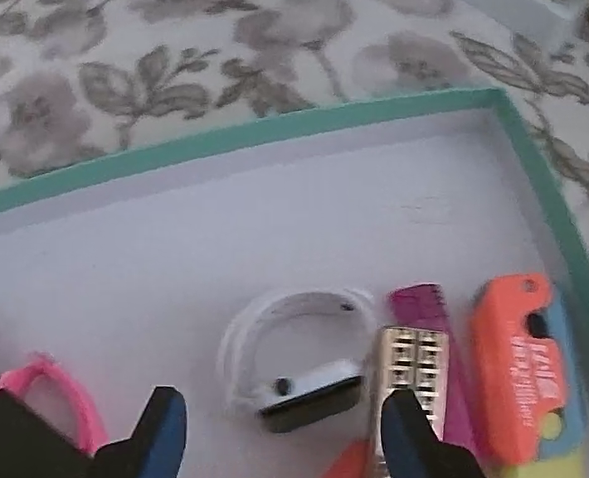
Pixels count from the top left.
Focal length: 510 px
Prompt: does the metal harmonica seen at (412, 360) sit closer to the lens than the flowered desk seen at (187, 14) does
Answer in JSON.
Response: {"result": true}

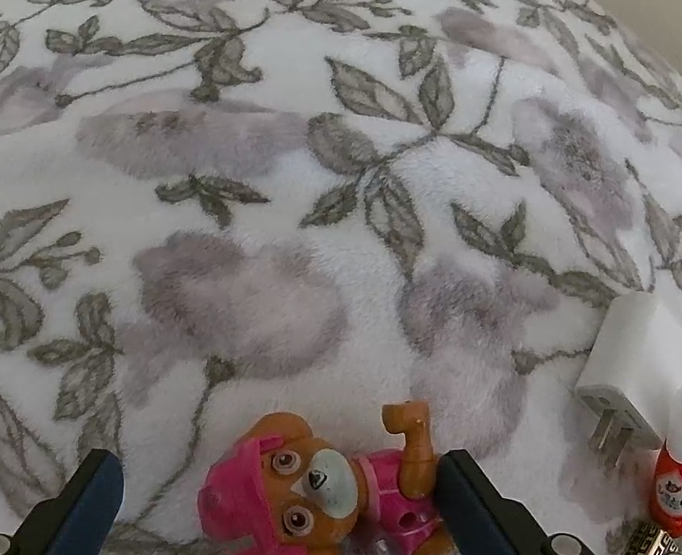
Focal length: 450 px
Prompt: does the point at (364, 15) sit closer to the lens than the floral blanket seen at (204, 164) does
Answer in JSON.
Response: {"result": false}

